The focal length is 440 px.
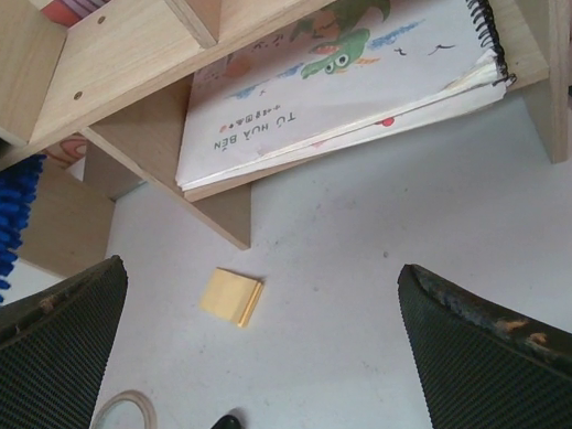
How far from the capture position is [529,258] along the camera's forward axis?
36.7cm

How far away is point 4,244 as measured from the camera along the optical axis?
14.33 inches

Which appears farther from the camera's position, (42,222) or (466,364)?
(42,222)

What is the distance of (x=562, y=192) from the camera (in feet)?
1.24

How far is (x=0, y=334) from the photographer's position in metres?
0.08

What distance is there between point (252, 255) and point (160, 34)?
264 millimetres

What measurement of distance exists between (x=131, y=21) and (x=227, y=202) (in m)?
0.21

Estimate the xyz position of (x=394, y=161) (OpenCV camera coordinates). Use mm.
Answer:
(115, -56, 472)

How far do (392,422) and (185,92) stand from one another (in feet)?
1.25

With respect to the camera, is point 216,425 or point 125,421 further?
point 125,421

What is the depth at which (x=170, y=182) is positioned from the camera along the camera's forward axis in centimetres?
40.4

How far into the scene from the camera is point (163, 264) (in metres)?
0.56

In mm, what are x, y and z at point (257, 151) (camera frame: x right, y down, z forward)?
(-25, -54, 374)

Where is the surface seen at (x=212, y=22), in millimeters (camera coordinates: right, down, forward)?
(-46, -120, 271)

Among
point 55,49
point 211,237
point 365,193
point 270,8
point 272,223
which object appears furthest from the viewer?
point 211,237

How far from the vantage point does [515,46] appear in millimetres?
315

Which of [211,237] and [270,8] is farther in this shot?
[211,237]

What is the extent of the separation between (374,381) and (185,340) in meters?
0.22

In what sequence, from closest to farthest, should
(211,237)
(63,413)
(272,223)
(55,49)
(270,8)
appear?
(63,413)
(270,8)
(55,49)
(272,223)
(211,237)

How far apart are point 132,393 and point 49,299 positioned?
44.7 centimetres

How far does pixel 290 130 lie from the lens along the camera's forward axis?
14.40 inches

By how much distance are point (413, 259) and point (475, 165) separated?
4.33 inches

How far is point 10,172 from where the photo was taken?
37.4cm
